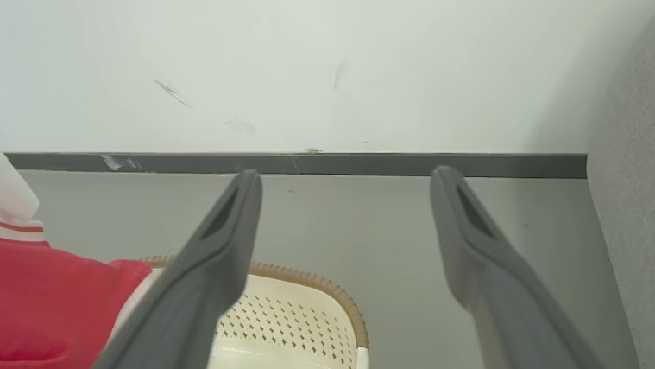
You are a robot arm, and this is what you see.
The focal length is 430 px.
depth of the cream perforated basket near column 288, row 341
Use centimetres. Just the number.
46.9
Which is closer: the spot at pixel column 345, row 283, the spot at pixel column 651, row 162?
spot at pixel column 651, row 162
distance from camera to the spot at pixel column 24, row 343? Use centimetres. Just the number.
21.2
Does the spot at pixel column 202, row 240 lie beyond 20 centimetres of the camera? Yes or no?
no
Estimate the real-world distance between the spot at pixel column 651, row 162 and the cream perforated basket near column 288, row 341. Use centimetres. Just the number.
36.5
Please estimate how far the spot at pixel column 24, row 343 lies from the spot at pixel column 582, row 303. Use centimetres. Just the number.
49.9
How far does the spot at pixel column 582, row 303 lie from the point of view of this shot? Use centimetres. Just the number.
47.0
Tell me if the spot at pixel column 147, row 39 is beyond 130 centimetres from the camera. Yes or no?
no
